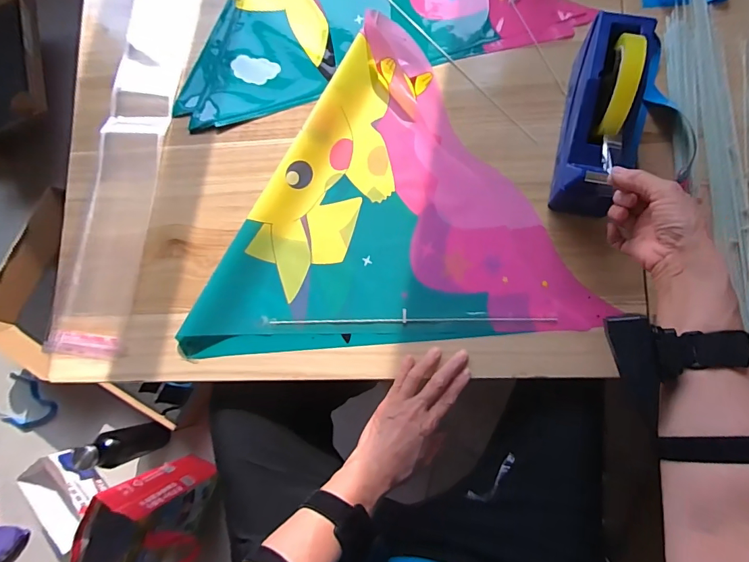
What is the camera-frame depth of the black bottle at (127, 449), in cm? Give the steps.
Opposite edges: (74, 469), (169, 429)
True span across the view ≈ 23.2 cm
Span in pixels = √((169 - 74)² + (469 - 429)²) = 103 px
Focal length ≈ 420 px
Distance = focal length × true span / span in pixels = 420 × 23.2 / 103 = 94.6 cm
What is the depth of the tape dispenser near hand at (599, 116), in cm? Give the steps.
Opposite edges: (626, 14), (582, 215)
True span across the view ≈ 23.4 cm
Span in pixels = √((626 - 582)² + (215 - 14)²) = 206 px
Distance = focal length × true span / span in pixels = 420 × 23.4 / 206 = 47.7 cm
